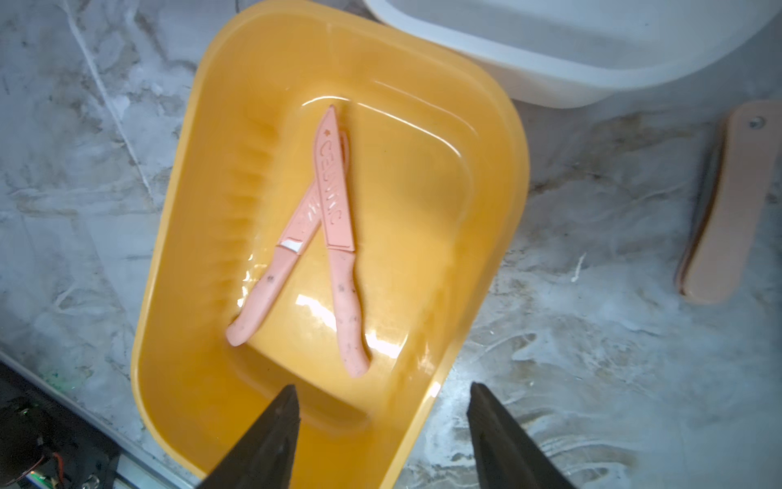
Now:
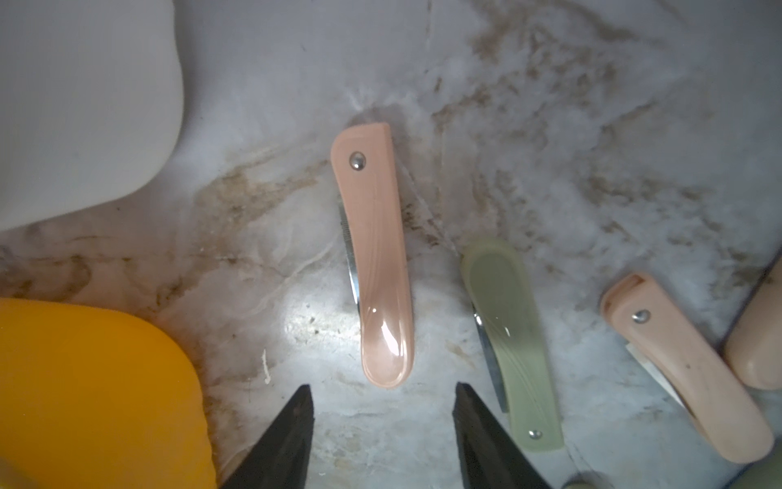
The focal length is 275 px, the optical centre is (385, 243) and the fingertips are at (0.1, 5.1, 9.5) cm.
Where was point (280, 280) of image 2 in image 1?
[627, 200]
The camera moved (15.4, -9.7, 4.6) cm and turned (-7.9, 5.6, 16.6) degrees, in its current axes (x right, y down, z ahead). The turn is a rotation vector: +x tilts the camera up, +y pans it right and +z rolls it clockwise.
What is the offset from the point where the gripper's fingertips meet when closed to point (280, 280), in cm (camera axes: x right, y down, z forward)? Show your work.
Same point in image 1: (627, 200)
Lens distortion: small
Corrected for the turn = (627, 200) rotated by (7.9, -5.6, -16.6) degrees = (567, 103)
Disparity in x = 567 - 280 = 287 px
Pixels from centre = 567 - 385 = 182 px
Depth = (focal length * move right - pixels from centre * move ahead) / disparity = (275 * 15.4 - 182 * 4.6) / 287 = (4235 - 837.2) / 287 = 3397.8 / 287 = 11.8 cm
Right of the camera = (x - centre x) * depth / focal length = (280 - 385) * 11.8 / 275 = -4.5 cm
Down from the camera = (y - centre y) * depth / focal length = (280 - 243) * 11.8 / 275 = 1.6 cm
Offset = (right, down, depth) - fingertips = (-4.5, 1.6, 11.8) - (0.1, 5.1, 9.5) = (-4.6, -3.5, 2.3) cm
Between the fingers? no
